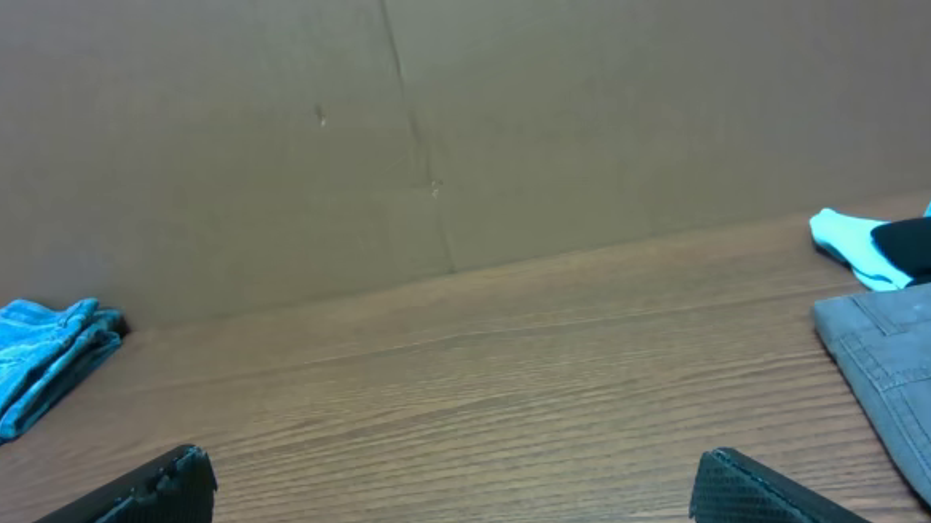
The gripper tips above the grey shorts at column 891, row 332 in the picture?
no

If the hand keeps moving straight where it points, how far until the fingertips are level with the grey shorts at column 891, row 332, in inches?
around 9 inches

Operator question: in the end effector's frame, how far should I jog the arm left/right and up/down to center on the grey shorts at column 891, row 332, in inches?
right 11 inches / down 4 inches

